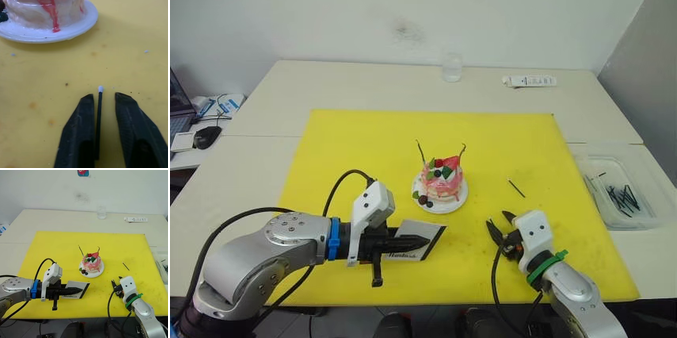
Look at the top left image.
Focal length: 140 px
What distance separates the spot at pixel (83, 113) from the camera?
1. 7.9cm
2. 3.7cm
1. 7.9cm
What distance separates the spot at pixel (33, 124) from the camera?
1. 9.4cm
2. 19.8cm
1. 9.4cm
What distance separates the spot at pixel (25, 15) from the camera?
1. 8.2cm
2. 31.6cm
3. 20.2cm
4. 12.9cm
4. 12.9cm
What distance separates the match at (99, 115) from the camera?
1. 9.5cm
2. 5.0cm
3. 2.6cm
1. 9.5cm
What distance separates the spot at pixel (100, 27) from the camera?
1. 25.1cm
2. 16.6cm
2. 16.6cm
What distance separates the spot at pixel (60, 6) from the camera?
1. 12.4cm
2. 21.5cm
1. 12.4cm
